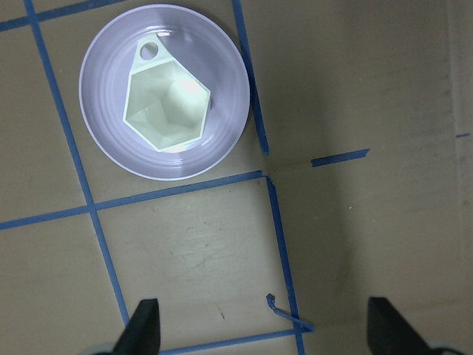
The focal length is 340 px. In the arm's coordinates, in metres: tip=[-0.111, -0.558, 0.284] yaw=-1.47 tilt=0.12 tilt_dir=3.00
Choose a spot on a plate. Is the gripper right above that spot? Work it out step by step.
Plate: at (191, 37)
Where the gripper would land: (254, 174)
Offset right in the image ≈ -0.075 m
Offset up in the image ≈ 0.166 m
Image right, in the arm's axes = (cos(yaw), sin(yaw)) = (cos(-1.47), sin(-1.47)) = (0.101, -0.995)
Image up, in the arm's axes = (-sin(yaw), cos(yaw)) = (0.995, 0.101)
Move = offset right * image right + offset up * image up = -0.075 * (0.101, -0.995) + 0.166 * (0.995, 0.101) = (0.158, 0.091) m
Target = tip + move = (-0.111, -0.558) + (0.158, 0.091) = (0.047, -0.467) m
Distance to move = sqrt(0.158^2 + 0.091^2) = 0.182 m
Lined up (within 0.02 m)? 0.182 >= 0.02, so no
